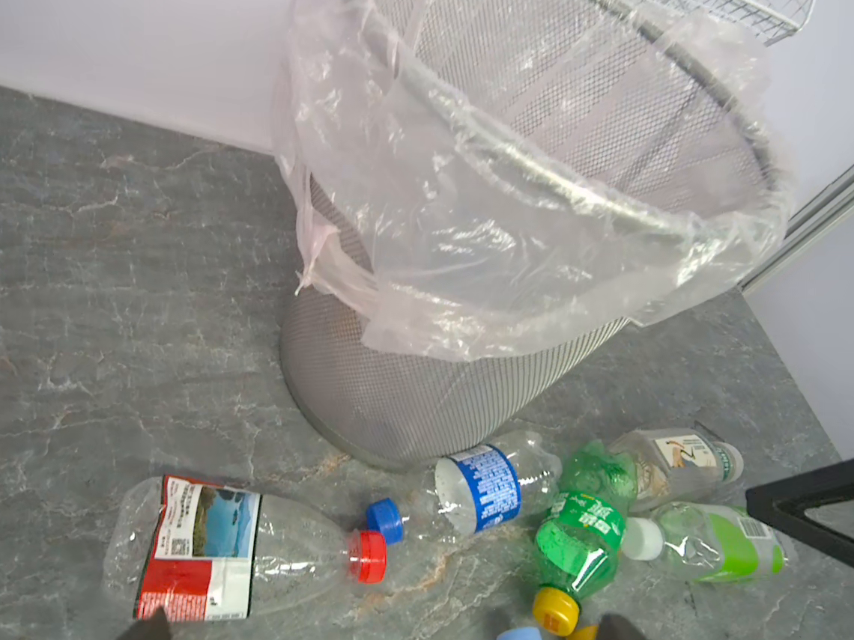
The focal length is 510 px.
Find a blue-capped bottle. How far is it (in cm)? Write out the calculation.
Pixel: (487, 486)
Endpoints: (368, 523), (561, 461)
Size in the image = √((561 - 368)² + (523 - 461)²) = 203 px
Real size ≈ 15.9 cm
Depth = focal length × real size / size in the image = 510 × 15.9 / 203 = 39.9 cm
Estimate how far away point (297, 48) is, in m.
0.22
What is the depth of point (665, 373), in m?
0.62
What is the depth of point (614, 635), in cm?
8.6
